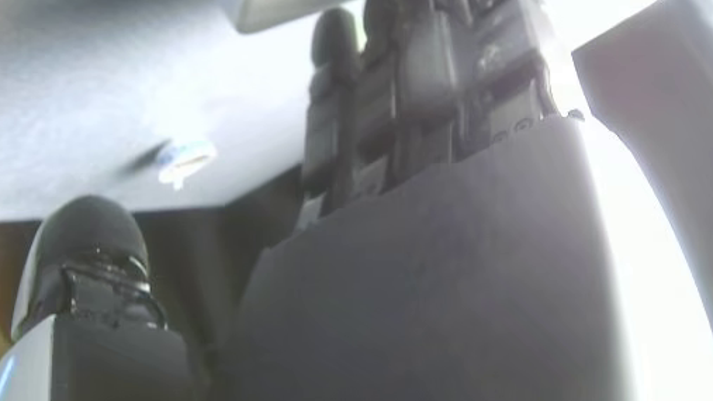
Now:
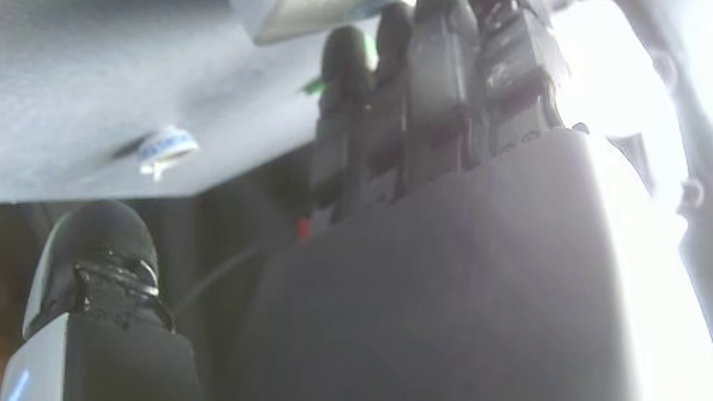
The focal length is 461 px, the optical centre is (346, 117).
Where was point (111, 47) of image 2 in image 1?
[104, 51]
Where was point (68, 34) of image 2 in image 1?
[56, 40]
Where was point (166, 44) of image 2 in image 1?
[160, 45]
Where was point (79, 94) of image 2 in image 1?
[82, 103]
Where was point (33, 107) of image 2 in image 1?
[38, 119]
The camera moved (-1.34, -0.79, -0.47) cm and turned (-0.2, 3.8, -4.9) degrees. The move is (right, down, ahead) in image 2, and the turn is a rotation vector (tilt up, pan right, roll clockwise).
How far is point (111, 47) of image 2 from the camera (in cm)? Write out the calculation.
Match in image 1: (104, 51)
Lens distortion: small
With the camera's turn undone = (104, 51) rotated by (0.2, -3.8, 4.9) degrees = (70, 24)
Disparity in x = 70 - 111 = -41 px
Pixels from centre = 70 - 346 = -276 px
Depth = (focal length * move right - pixels from centre * move ahead) / disparity = (461 * (-1.34) - (-276) * (-0.47)) / (-41) = (-617.74 - 129.72) / (-41) = -747.46 / (-41) = 18.2 cm
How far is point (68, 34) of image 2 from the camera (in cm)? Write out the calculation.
Match in image 1: (56, 40)
Lens distortion: small
With the camera's turn undone = (56, 40) rotated by (0.2, -3.8, 4.9) degrees = (19, 8)
Disparity in x = 19 - 68 = -49 px
Pixels from centre = 19 - 346 = -327 px
Depth = (focal length * move right - pixels from centre * move ahead) / disparity = (461 * (-1.34) - (-327) * (-0.47)) / (-49) = (-617.74 - 153.69) / (-49) = -771.43 / (-49) = 15.7 cm
